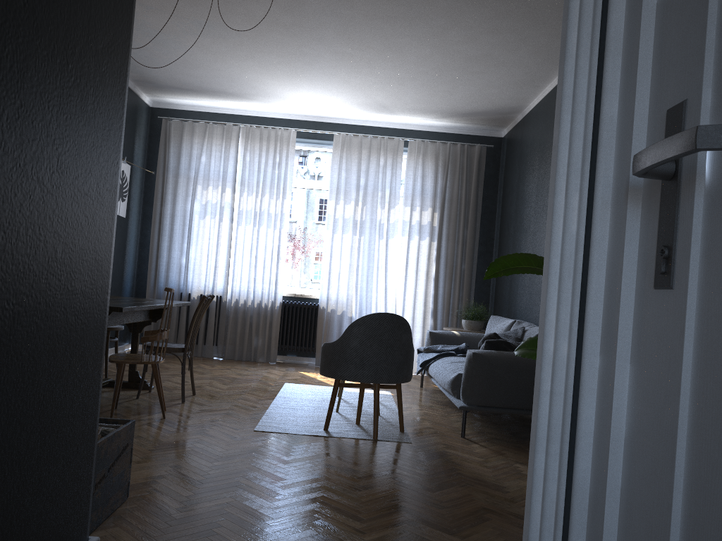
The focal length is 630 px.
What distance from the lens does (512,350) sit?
443 cm

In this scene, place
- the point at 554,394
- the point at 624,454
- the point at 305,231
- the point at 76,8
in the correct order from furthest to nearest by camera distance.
1. the point at 305,231
2. the point at 76,8
3. the point at 554,394
4. the point at 624,454

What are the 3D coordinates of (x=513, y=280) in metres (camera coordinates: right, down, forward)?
(1.62, -0.01, 6.62)

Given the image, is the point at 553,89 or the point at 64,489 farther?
the point at 553,89

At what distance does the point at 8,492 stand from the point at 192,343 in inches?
133

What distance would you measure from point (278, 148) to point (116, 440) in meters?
5.48

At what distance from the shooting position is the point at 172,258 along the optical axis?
7393 millimetres

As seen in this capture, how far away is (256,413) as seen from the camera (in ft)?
14.7

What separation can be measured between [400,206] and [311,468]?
5.03 m

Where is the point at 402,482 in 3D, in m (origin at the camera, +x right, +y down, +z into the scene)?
(0.21, 1.01, 3.10)

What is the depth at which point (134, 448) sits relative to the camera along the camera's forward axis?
333 cm

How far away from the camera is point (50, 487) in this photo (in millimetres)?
1686

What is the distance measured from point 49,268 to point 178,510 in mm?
1325

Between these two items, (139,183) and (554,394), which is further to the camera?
(139,183)

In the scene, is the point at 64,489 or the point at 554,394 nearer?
the point at 554,394

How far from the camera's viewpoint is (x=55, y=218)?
159 cm

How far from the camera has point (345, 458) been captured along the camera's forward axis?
3455 mm

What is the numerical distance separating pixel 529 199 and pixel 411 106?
1685 millimetres

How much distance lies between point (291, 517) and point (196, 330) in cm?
260

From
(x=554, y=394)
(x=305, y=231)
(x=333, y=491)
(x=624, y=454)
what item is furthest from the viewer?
(x=305, y=231)

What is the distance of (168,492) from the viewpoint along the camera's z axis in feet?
8.83

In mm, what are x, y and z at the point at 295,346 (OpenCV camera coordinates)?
(-780, 787, 7397)

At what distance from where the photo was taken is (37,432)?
5.21 feet
